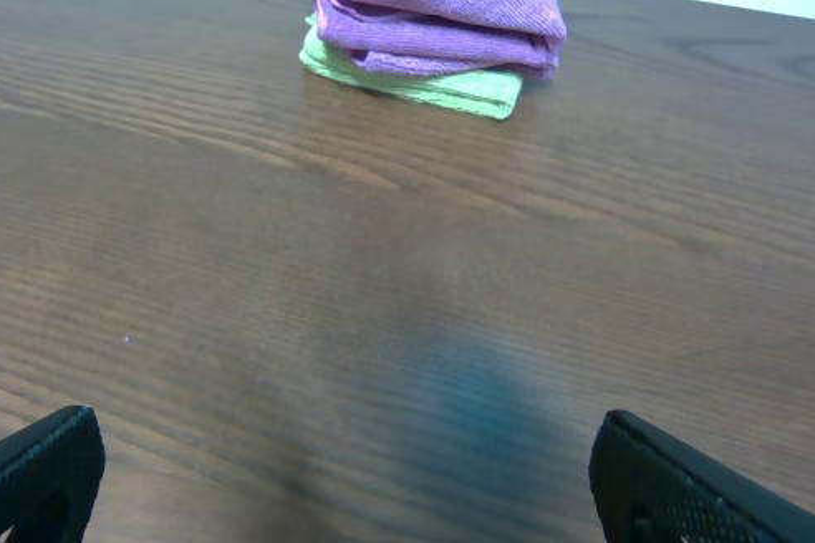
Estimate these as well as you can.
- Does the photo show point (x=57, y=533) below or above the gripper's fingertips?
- In the photo, point (x=57, y=533) is below the gripper's fingertips.
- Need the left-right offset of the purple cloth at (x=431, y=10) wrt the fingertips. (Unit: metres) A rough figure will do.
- Just about 0.05 metres right.
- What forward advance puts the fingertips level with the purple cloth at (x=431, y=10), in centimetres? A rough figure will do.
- Roughly 26 centimetres.
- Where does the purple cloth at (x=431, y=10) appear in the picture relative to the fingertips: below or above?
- In the picture, the purple cloth at (x=431, y=10) is above the fingertips.
